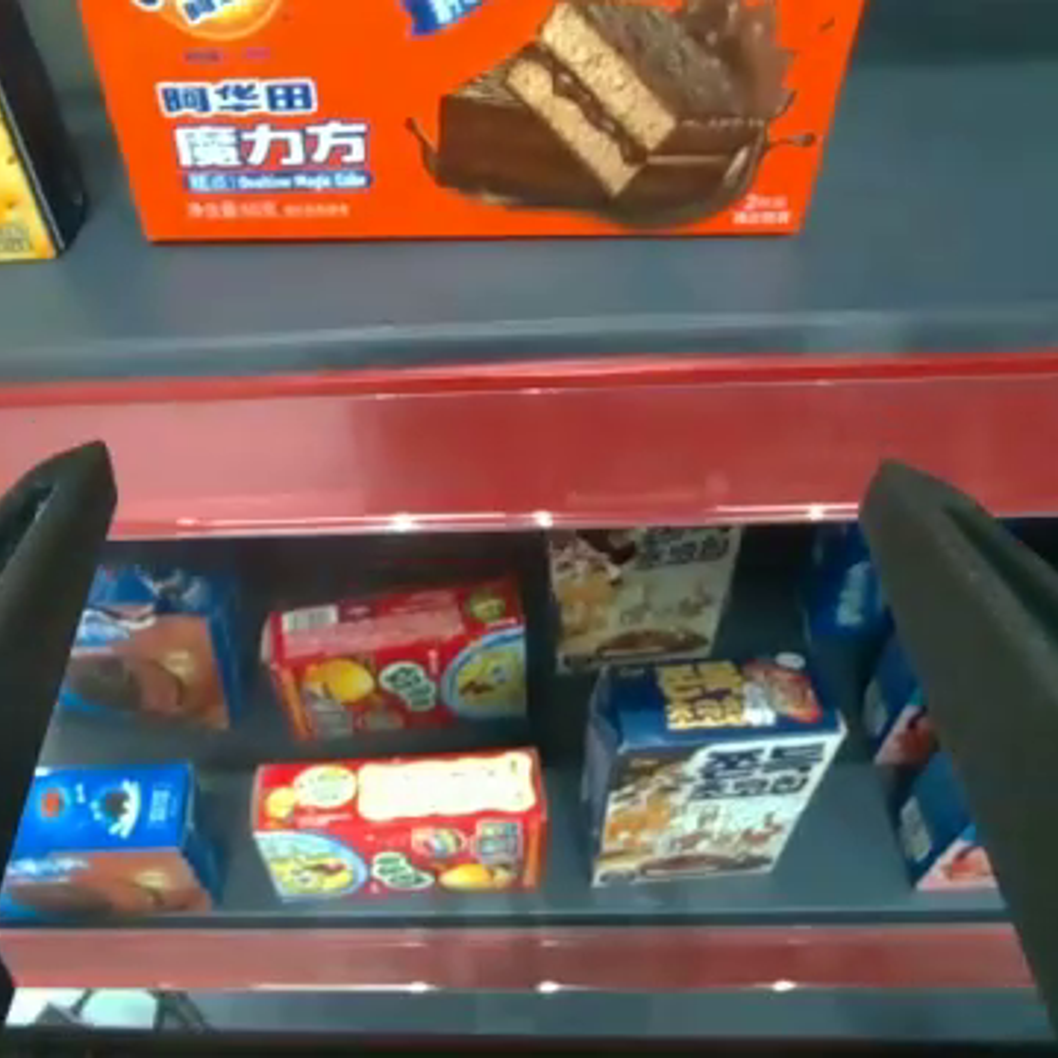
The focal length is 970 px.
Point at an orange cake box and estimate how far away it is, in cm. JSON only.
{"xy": [330, 119], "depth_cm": 22.3}
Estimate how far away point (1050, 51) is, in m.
0.288
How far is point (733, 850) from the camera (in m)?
0.478
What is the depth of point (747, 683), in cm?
42.1
